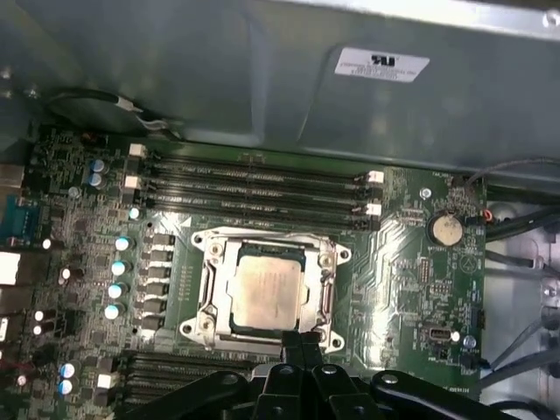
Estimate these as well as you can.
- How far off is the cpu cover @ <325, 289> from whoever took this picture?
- ~216 millimeters.
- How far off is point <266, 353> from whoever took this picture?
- ~214 millimeters.
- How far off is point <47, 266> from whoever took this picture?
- ~213 millimeters.
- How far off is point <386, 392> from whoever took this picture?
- ~103 millimeters.
